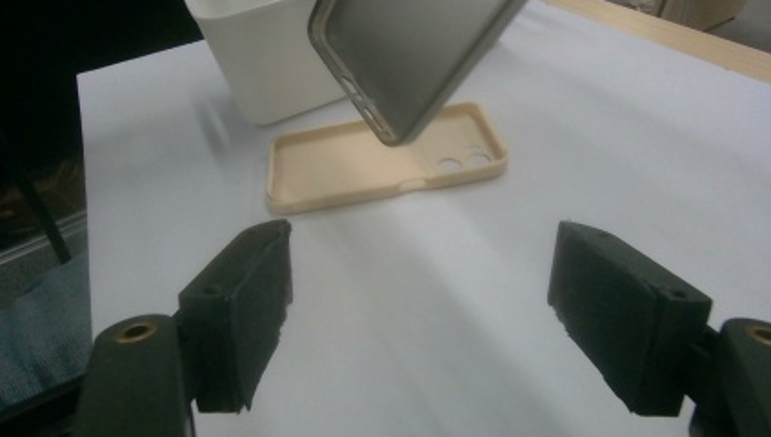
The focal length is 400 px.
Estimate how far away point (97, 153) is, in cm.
33.4
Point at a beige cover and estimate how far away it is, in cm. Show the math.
Location: (335, 168)
Edge pixels: (269, 177), (497, 137)
Apparent size = √((497 - 269)² + (177 - 137)²) = 231 px
True size ≈ 16.8 cm
Distance = focal length × true size / apparent size = 400 × 16.8 / 231 = 29.1 cm
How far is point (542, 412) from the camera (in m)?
0.172
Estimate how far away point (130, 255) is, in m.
0.255
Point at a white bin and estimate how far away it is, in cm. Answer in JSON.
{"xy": [282, 84], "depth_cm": 31.2}
